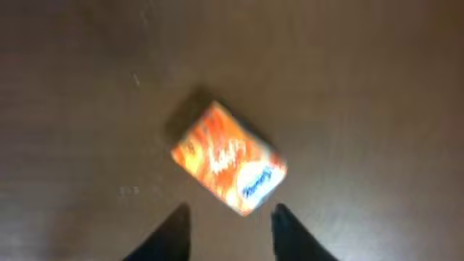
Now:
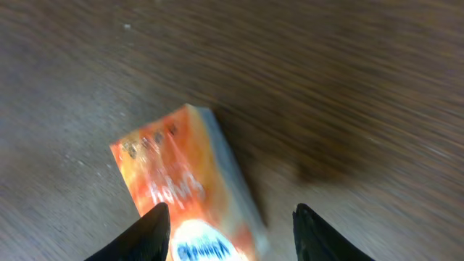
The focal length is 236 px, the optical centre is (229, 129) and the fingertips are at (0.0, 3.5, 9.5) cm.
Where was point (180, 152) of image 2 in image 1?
[222, 133]
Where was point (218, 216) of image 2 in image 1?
[258, 155]
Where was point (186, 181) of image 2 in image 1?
[231, 149]
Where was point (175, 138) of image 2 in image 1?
[216, 126]
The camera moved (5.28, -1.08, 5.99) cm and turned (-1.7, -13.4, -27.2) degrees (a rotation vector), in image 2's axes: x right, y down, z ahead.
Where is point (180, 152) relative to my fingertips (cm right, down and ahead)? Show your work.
In image 1: (222, 133)
Lens distortion: small
Without the rotation = (222, 133) rotated by (1.7, 13.4, 27.2) degrees = (276, 136)
Disparity in x = 276 - 180 = 96 px
Pixels from centre = 276 - 229 = 47 px
Depth = (focal length × move right - pixels from centre × move ahead) / disparity = (236 × 5.28 - 47 × 5.99) / 96 = (1246.08 - 281.53) / 96 = 964.55 / 96 = 10.0 cm
Right of the camera = (x - centre x) × depth / focal length = (180 - 229) × 10.0 / 236 = -2.1 cm
Down from the camera = (y - centre y) × depth / focal length = (152 - 129) × 10.0 / 236 = 1.0 cm
From the fingertips = (right, down, depth) - fingertips = (-2.1, 1.0, 10.0) - (0.0, 3.5, 9.5) = (-2.1, -2.5, 0.5) cm
Would closing now pinch that exact spot? no
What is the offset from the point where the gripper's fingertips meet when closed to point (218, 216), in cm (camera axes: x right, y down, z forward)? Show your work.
In image 1: (258, 155)
Lens distortion: small
Without the rotation = (258, 155) rotated by (1.7, 13.4, 27.2) degrees = (300, 173)
Disparity in x = 300 - 218 = 82 px
Pixels from centre = 300 - 229 = 71 px
Depth = (focal length × move right - pixels from centre × move ahead) / disparity = (236 × 5.28 - 71 × 5.99) / 82 = (1246.08 - 425.29) / 82 = 820.79 / 82 = 10.0 cm
Right of the camera = (x - centre x) × depth / focal length = (218 - 229) × 10.0 / 236 = -0.5 cm
Down from the camera = (y - centre y) × depth / focal length = (216 - 129) × 10.0 / 236 = 3.7 cm
From the fingertips = (right, down, depth) - fingertips = (-0.5, 3.7, 10.0) - (0.0, 3.5, 9.5) = (-0.5, 0.2, 0.5) cm
Would closing now pinch that exact spot? yes
